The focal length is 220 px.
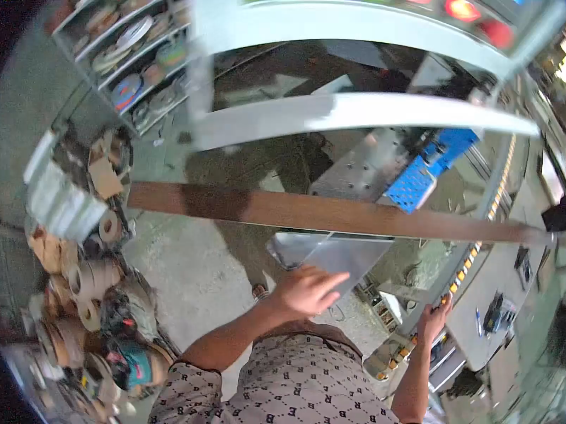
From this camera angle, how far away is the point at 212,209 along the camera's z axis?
1.651ft

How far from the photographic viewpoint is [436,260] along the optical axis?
1348 mm

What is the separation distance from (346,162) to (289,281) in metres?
0.355

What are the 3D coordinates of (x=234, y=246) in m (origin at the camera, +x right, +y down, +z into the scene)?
(-0.332, 0.237, 1.455)

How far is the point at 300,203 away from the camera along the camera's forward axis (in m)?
0.538

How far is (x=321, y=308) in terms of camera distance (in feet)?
1.177

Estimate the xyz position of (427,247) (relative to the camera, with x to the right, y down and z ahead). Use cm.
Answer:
(109.8, 27.3, 138.4)

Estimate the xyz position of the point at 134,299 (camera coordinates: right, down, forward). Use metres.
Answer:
(-1.044, 0.589, 1.163)

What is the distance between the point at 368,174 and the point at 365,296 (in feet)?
3.409

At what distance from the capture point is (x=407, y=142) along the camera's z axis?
584 millimetres

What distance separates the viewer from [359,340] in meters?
1.274

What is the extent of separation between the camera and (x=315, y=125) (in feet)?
0.409

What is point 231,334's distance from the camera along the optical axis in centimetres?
35.5

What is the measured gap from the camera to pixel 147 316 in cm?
116.6

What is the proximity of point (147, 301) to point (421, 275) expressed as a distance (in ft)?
6.494
